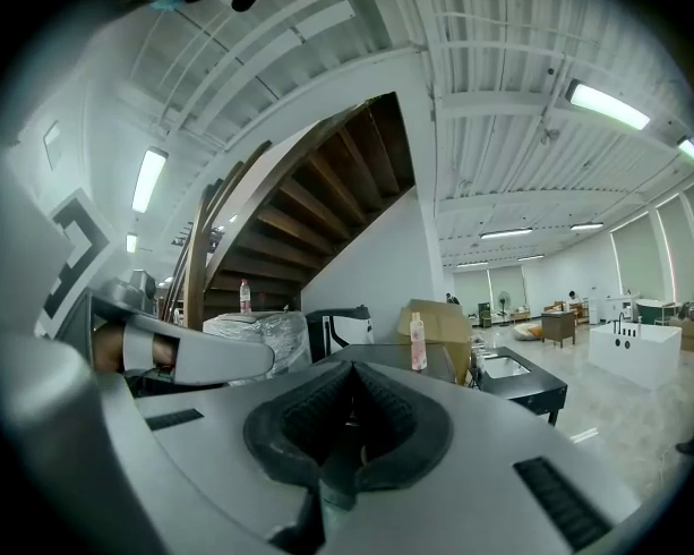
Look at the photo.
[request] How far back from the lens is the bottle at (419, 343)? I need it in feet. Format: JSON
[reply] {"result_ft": 1.9}
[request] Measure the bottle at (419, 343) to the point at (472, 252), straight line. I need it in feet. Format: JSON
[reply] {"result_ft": 14.9}
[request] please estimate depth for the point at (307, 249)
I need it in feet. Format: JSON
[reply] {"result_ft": 6.5}
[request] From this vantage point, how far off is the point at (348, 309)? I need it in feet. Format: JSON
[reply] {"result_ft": 5.4}
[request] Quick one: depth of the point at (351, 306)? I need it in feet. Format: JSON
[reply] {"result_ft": 6.9}
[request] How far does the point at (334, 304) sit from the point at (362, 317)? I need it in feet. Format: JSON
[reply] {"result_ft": 2.1}
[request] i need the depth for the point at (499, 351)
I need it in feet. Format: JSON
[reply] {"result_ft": 4.0}
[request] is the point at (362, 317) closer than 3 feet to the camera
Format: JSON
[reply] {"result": false}
